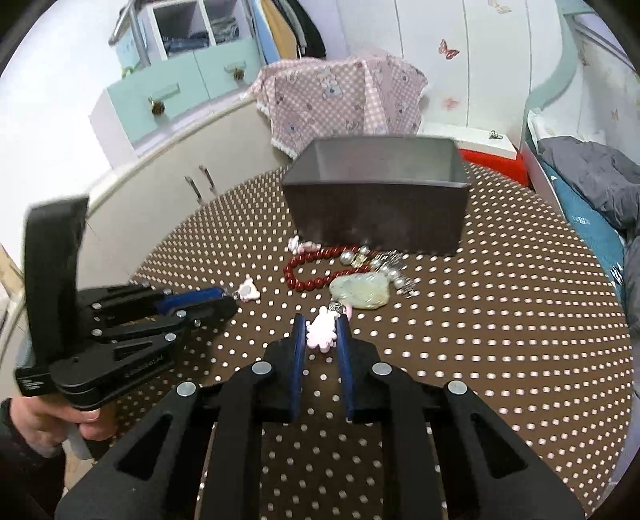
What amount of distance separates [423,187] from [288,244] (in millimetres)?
129

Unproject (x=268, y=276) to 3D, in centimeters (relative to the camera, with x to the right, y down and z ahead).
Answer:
(-4.4, 1.3, 21.3)

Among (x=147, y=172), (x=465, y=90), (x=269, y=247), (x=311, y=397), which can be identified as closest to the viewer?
(x=311, y=397)

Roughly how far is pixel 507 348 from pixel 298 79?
102.5 centimetres

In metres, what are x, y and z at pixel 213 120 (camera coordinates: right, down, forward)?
(-0.373, -0.496, 0.712)

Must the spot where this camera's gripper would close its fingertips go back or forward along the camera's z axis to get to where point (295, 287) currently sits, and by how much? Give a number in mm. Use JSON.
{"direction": "forward", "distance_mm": 68}

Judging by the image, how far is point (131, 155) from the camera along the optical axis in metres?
0.60

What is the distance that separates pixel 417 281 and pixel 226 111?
0.90 meters

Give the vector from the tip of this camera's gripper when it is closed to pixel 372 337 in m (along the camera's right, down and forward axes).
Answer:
(0.035, 0.014, 0.027)

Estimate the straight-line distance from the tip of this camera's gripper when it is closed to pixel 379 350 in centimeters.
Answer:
4.7

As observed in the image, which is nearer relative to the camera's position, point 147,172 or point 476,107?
point 147,172

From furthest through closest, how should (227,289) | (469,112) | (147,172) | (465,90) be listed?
(469,112) → (465,90) → (147,172) → (227,289)

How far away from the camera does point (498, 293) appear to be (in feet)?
0.49

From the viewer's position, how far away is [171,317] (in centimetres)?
13.6

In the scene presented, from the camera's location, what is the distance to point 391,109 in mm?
889

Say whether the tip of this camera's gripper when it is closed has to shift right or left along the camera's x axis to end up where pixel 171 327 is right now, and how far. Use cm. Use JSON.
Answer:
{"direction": "left", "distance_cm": 8.9}

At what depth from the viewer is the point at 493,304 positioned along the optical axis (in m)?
0.15

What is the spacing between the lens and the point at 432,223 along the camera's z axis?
16.8cm

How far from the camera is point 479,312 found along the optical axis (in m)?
0.15

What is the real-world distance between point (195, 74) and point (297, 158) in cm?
87.0

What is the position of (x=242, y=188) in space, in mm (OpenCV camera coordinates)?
(-112, -107, 342)

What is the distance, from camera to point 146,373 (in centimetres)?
9.6

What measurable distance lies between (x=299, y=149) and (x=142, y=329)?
3.486 feet

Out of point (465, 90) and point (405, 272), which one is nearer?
point (405, 272)

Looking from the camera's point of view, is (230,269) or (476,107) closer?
(230,269)

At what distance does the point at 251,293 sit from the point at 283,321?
4.0cm

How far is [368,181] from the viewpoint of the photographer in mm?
160
